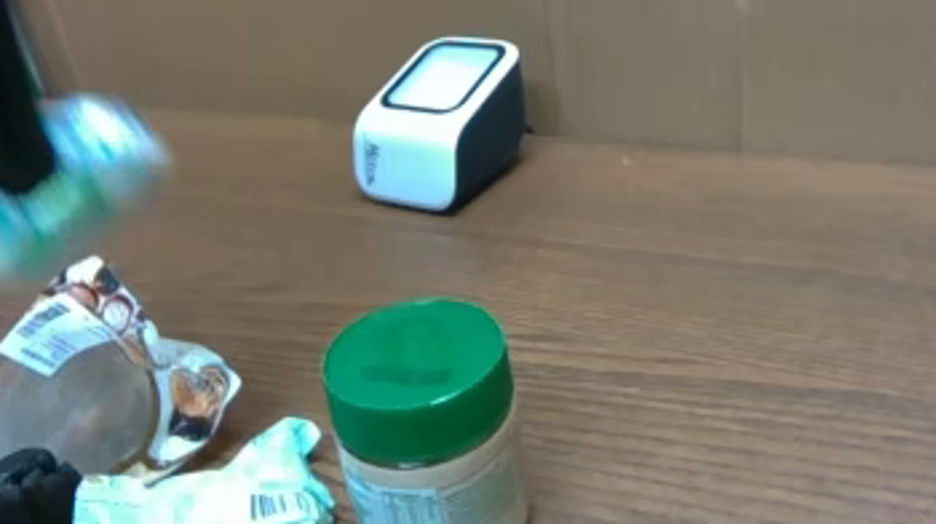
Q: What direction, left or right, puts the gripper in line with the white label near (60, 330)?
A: Left, as far as I can tell.
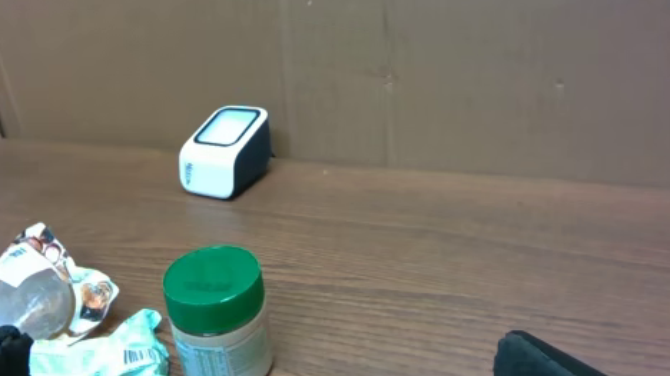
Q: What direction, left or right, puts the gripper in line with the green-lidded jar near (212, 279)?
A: Left, as far as I can tell.
